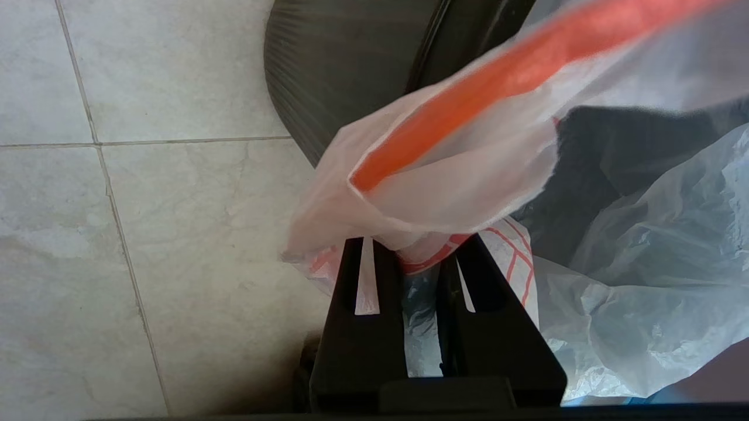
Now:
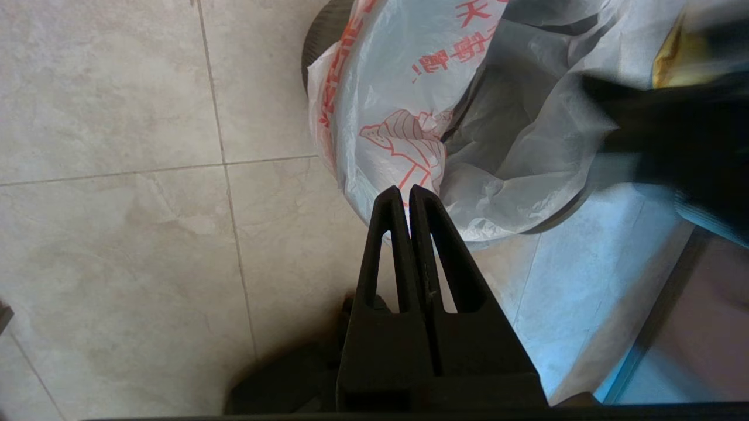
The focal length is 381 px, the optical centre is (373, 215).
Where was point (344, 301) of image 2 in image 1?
[304, 349]
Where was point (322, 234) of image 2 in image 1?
[269, 258]
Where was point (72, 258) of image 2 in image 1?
out of view
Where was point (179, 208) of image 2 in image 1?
[17, 216]
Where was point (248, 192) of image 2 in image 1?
[145, 193]
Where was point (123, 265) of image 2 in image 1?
out of view
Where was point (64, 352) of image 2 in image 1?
out of view
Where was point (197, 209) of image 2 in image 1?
[52, 218]
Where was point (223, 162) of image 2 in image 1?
[95, 141]
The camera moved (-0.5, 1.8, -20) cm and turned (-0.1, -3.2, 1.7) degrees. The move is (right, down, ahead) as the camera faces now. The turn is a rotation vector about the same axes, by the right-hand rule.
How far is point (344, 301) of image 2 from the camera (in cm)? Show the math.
In image 1: (304, 349)
Lens distortion: small
With the camera's turn undone = (304, 349) rotated by (0.1, 3.2, -1.7) degrees = (330, 349)
Shift in y = 349 - 301 = 48 px
Pixels from centre = 349 - 215 = 134 px
Depth = (focal length × move down - pixels from centre × move ahead) / shift = (381 × 1.8 - 134 × (-20)) / 48 = (685.8 - (-2680)) / 48 = 3365.8 / 48 = 70.1 cm
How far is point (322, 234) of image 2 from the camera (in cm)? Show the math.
In image 1: (269, 258)
Lens distortion: small
With the camera's turn undone = (269, 258) rotated by (0.1, 3.2, -1.7) degrees = (293, 259)
Shift in x = 293 - 322 = -29 px
Pixels from centre = 293 - 373 = -80 px
Depth = (focal length × move right - pixels from centre × move ahead) / shift = (381 × (-0.5) - (-80) × (-20)) / (-29) = (-190.5 - 1600) / (-29) = -1790.5 / (-29) = 61.7 cm
